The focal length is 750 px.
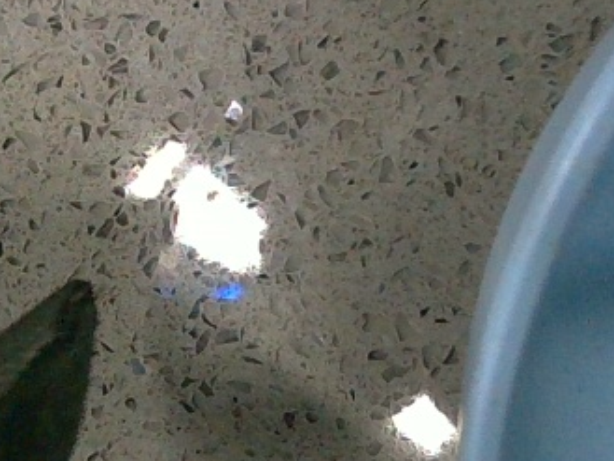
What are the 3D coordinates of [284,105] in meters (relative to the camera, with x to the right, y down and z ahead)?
(-0.003, -0.018, 0.106)

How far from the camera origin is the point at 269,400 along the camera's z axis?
114mm

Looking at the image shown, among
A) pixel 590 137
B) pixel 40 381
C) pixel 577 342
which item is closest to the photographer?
pixel 590 137

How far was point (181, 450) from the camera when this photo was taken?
11.6cm

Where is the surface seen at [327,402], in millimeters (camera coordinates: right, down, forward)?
(3, 26, 114)

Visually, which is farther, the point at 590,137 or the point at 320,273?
the point at 320,273

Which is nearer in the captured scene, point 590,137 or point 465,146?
point 590,137

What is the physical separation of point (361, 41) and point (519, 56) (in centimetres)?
2.3

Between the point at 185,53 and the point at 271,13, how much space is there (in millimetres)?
13

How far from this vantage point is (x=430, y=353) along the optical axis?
0.113 meters

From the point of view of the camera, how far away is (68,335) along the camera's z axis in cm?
8.9

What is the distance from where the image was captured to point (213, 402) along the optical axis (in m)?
0.114

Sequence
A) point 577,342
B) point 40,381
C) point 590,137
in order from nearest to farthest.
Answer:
point 590,137 → point 40,381 → point 577,342

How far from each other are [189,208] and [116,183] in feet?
0.036

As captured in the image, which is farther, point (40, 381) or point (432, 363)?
point (432, 363)

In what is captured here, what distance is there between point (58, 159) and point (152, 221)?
0.016 m

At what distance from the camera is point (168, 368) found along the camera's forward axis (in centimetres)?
11.3

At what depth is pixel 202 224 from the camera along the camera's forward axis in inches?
4.30

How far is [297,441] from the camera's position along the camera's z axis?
4.54 inches

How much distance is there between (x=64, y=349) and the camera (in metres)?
0.088

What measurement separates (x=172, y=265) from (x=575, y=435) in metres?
0.062

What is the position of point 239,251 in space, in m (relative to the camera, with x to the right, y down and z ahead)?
(-0.010, 0.003, 0.110)

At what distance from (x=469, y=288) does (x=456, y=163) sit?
1.9 cm
